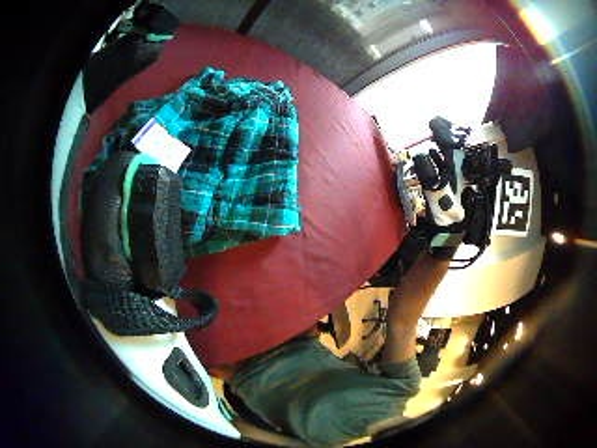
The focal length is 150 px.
Query: How far is the surface at [194, 144] from me, looking through this camera?
Result: 0.129 m
Query: The surface at [249, 109] to the surface at [254, 111], how far?
Result: 0.009 m
Query: From where the camera stands, is the surface at [217, 127] or the surface at [254, 111] closer?
Result: the surface at [217, 127]
Query: Straight-line distance, the surface at [194, 144] to the surface at [217, 127]?
Result: 0.035 m
